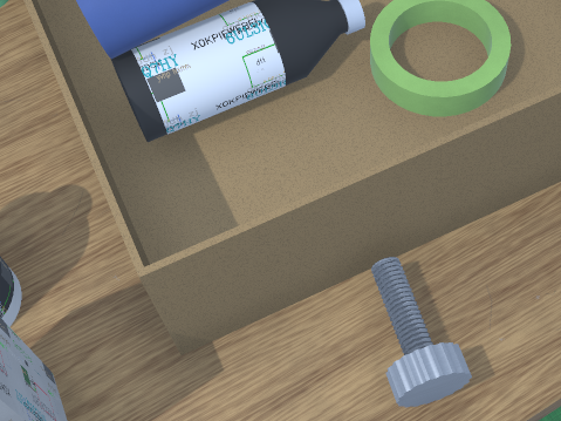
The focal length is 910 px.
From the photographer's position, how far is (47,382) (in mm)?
569

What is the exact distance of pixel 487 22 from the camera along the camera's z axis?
2.205 ft

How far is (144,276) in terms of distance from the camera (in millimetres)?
493

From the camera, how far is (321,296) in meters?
0.607

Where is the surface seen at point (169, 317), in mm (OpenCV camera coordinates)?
(-65, 63, 545)

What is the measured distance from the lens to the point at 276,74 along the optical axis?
649 mm

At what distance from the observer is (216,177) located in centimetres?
65.6

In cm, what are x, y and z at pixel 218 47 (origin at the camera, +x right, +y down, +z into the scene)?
(-4.2, -11.2, 63.3)

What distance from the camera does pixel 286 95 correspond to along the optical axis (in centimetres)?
68.6

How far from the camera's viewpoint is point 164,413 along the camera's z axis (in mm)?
579

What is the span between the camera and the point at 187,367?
0.592 metres

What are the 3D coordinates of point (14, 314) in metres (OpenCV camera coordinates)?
(-0.176, 0.069, 0.618)
